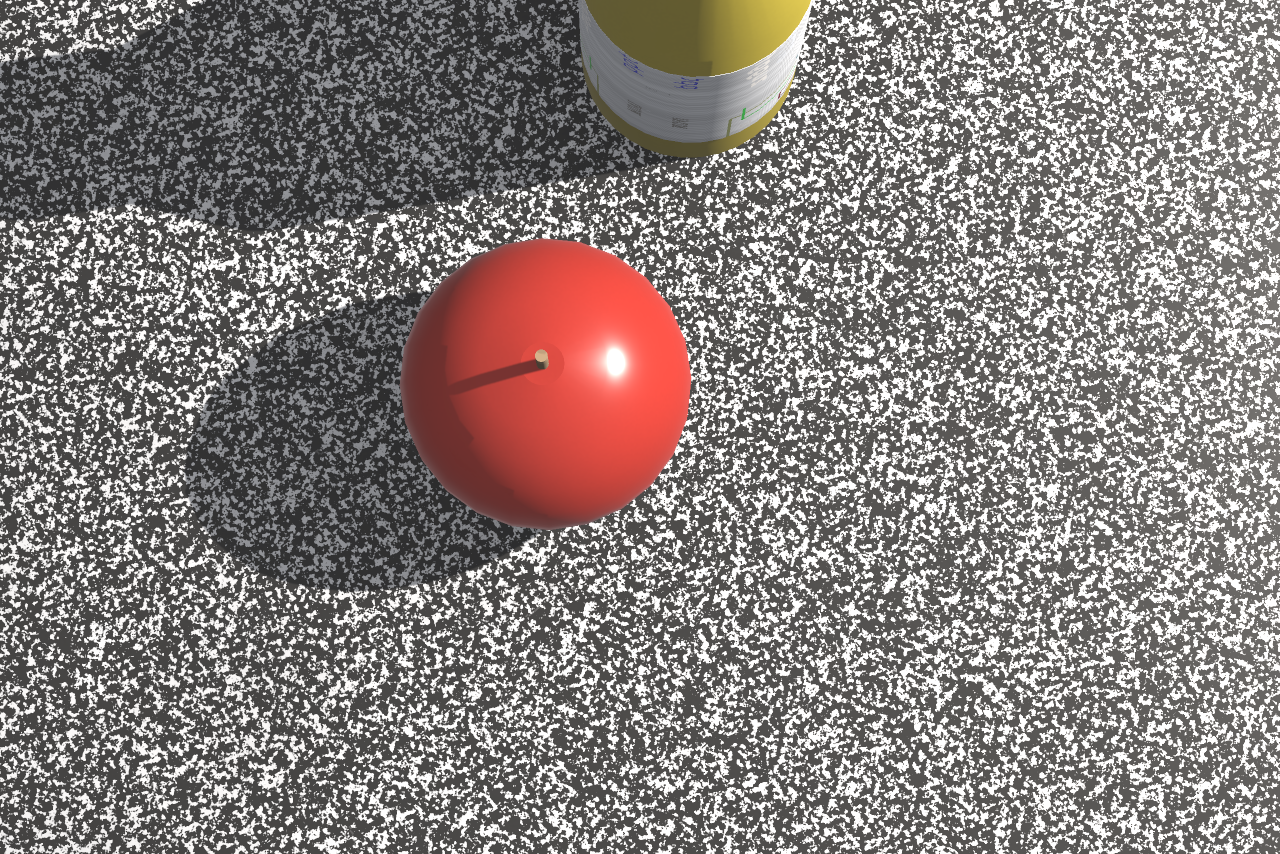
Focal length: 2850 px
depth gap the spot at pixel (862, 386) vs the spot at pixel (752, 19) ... 83 millimetres
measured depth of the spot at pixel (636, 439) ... 585 millimetres
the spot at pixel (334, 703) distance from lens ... 624 millimetres
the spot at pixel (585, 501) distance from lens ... 589 millimetres
